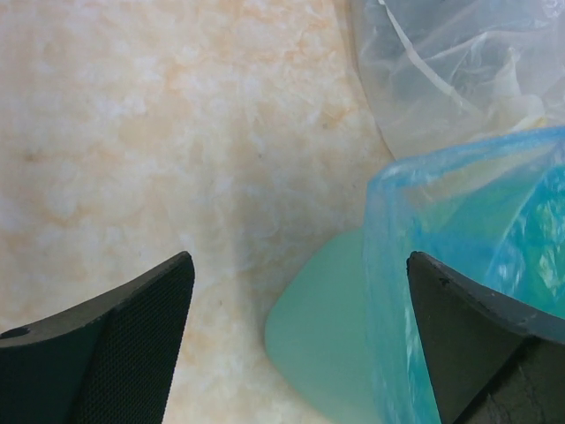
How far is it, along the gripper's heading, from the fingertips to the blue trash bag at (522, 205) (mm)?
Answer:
57
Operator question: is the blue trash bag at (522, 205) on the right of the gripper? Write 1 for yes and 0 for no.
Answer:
1
